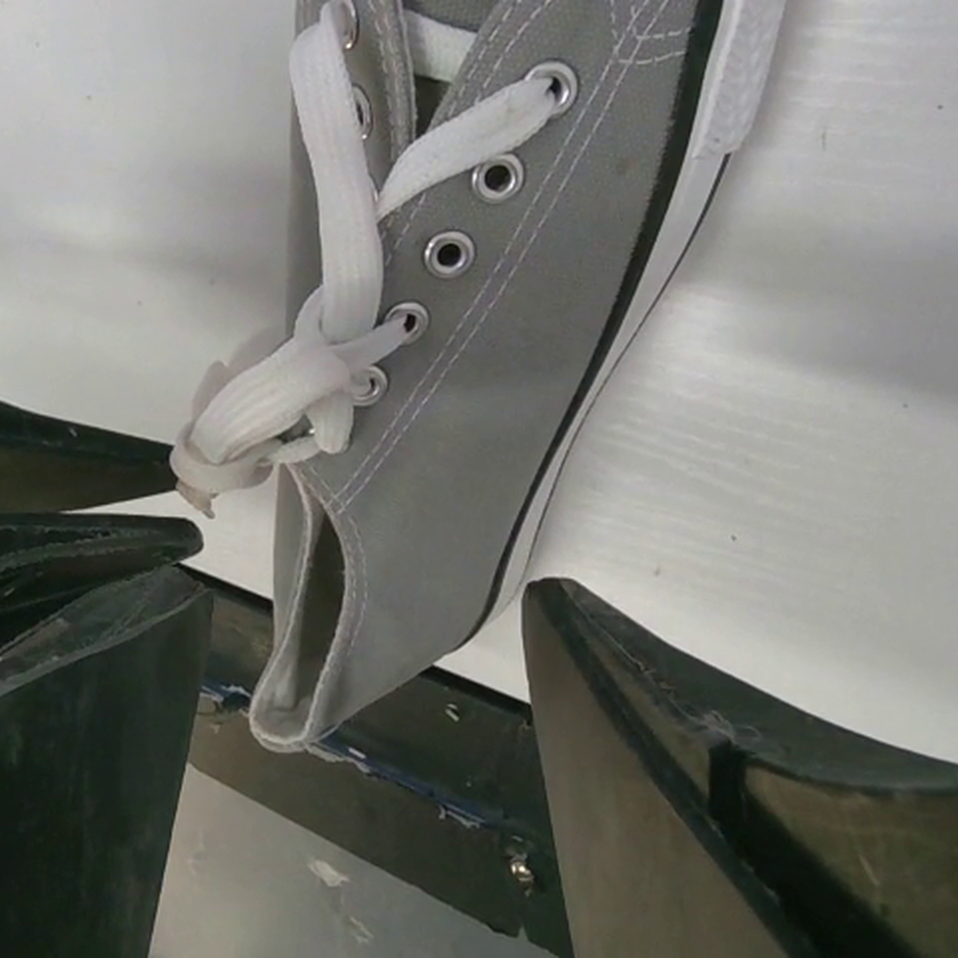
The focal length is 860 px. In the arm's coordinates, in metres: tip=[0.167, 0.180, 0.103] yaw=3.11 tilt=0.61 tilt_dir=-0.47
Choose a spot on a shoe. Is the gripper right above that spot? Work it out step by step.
Shoe: pixel (543, 118)
Going straight down, the gripper lands at: (497, 436)
Error right in the image: about 0.005 m
Error up in the image: about 0.067 m
Image right, in the arm's axes = (cos(yaw), sin(yaw)) = (cos(3.11), sin(3.11)) = (-1.000, 0.032)
Image up, in the arm's axes = (-sin(yaw), cos(yaw)) = (-0.032, -1.000)
Move = error right * image right + error up * image up = 0.005 * (-1.000, 0.032) + 0.067 * (-0.032, -1.000) = (-0.007, -0.067) m
Goal = tip + move = (0.167, 0.180) + (-0.007, -0.067) = (0.160, 0.113) m
Distance to move = sqrt((-0.007)^2 + (-0.067)^2) = 0.067 m
Lined up (within 0.02 m)? 0.067 >= 0.02, so no
